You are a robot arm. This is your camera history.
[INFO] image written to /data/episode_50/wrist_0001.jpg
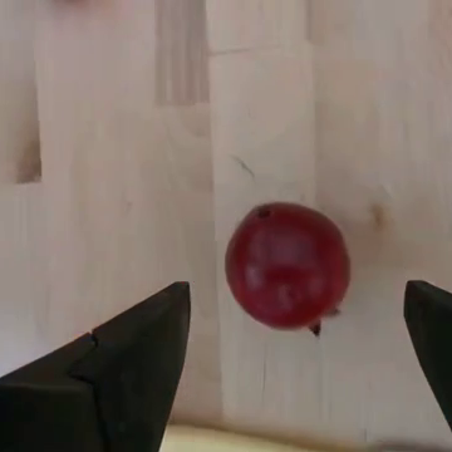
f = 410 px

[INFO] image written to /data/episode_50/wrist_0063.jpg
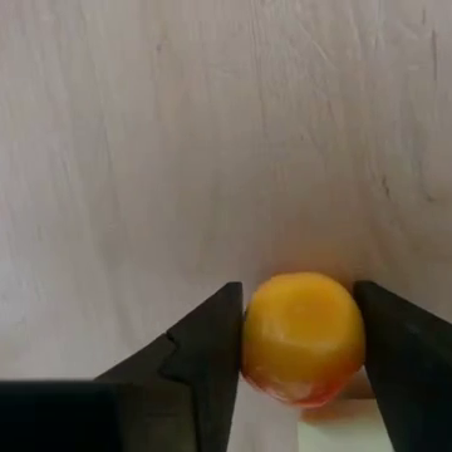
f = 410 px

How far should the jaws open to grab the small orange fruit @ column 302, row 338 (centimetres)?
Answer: ~2.7 centimetres.
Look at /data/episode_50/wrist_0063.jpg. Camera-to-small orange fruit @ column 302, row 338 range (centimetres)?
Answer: ~8.5 centimetres.
